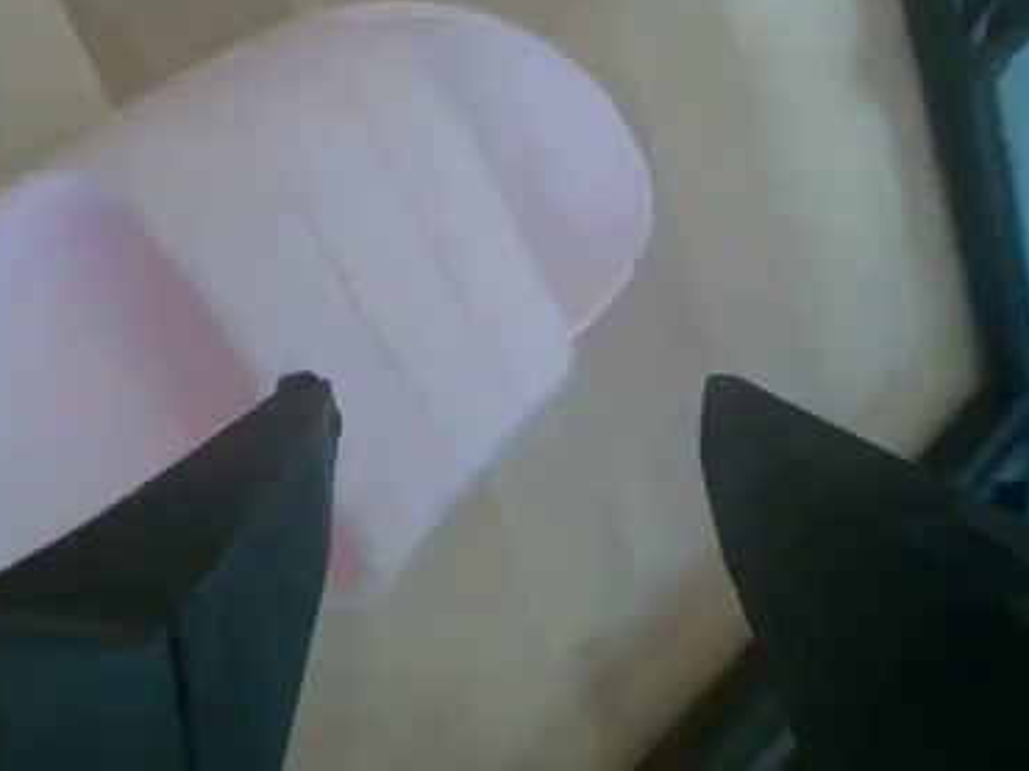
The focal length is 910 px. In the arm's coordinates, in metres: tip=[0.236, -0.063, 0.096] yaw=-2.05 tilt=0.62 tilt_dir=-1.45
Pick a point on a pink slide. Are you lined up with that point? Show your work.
Pink slide: pixel (354, 212)
Where the gripper would land if lowered vertically: (239, 333)
Error right in the image ≈ 0.010 m
Error up in the image ≈ 0.027 m
Image right, in the arm's axes = (cos(yaw), sin(yaw)) = (cos(-2.05), sin(-2.05)) = (-0.461, -0.887)
Image up, in the arm's axes = (-sin(yaw), cos(yaw)) = (0.887, -0.461)
Move = error right × image right + error up × image up = 0.010 × (-0.461, -0.887) + 0.027 × (0.887, -0.461) = (0.019, -0.021) m
Goal = tip + move = (0.236, -0.063) + (0.019, -0.021) = (0.255, -0.084) m
Distance to move = √(0.019² + (-0.021)²) = 0.028 m
Lined up (within 0.02 m)? 0.028 ≥ 0.02, so no
